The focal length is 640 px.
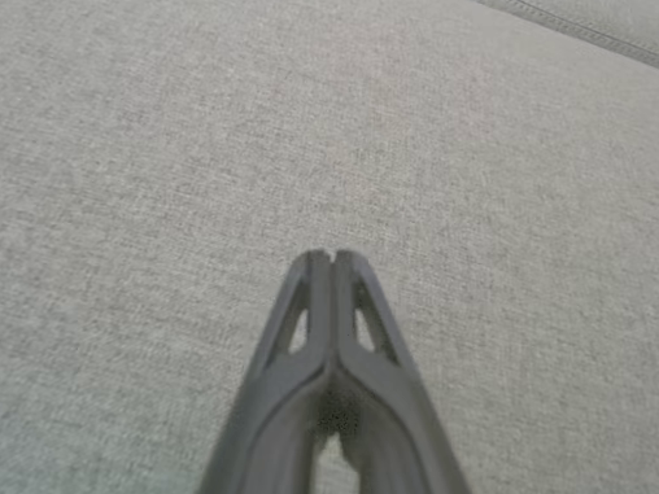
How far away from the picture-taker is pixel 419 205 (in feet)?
0.672

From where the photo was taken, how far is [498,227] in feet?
0.682

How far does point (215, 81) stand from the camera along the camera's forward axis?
22.0 centimetres

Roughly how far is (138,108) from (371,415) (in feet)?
0.502

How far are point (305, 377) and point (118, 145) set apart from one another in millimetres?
129

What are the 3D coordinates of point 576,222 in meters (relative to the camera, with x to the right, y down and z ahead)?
(0.087, -0.009, 0.222)

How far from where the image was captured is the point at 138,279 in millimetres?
156

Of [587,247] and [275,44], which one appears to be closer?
[587,247]

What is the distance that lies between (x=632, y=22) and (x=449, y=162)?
0.464m

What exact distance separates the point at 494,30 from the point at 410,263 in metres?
0.215

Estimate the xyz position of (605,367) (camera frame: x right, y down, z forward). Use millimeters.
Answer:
(78, 34, 181)

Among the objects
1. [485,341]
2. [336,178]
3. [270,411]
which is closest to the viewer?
[270,411]

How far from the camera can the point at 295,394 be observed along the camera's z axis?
0.077 m

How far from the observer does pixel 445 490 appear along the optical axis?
6.4 centimetres

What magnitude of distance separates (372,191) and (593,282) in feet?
0.250

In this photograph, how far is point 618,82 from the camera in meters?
0.341

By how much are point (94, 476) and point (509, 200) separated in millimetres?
157

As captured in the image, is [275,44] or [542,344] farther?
[275,44]

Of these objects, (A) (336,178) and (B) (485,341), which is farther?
(A) (336,178)

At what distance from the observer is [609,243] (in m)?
0.220

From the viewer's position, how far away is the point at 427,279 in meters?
0.183

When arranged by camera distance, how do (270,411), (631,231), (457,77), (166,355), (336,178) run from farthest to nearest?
(457,77) → (631,231) → (336,178) → (166,355) → (270,411)

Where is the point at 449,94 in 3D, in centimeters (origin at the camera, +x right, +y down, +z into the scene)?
(5.0, -6.4, 26.2)
